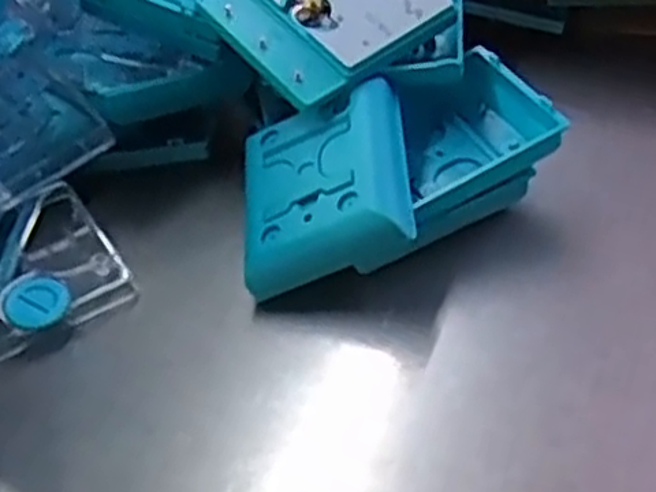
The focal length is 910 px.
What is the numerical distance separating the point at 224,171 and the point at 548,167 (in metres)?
0.20

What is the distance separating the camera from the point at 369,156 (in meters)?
0.46

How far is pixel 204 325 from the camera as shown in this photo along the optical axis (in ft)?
1.57

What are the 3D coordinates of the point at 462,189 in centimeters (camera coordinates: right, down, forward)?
(7.0, -3.0, 47.3)

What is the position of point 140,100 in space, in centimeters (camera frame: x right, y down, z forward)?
(-10.5, -8.2, 53.1)

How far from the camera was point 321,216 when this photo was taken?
18.00 inches

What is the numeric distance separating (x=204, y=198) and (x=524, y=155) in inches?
7.87

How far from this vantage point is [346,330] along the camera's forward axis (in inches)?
17.97

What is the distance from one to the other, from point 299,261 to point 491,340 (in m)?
0.10

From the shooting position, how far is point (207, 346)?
0.47 meters

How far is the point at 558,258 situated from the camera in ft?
1.56

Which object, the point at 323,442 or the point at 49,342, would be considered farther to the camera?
the point at 49,342

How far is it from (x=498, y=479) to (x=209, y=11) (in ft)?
0.98

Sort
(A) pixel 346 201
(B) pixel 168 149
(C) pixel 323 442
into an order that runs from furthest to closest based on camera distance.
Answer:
(B) pixel 168 149 → (A) pixel 346 201 → (C) pixel 323 442

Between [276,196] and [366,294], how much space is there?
0.07 metres

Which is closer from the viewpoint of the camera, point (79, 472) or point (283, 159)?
point (79, 472)

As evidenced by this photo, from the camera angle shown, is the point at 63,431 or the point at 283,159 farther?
the point at 283,159

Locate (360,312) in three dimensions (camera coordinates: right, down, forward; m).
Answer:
(0.017, 0.034, 0.470)

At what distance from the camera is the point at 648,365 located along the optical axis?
1.364 ft

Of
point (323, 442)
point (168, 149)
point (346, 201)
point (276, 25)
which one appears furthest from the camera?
point (168, 149)

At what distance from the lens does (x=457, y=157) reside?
0.51 metres

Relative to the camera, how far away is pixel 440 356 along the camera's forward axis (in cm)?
43.5
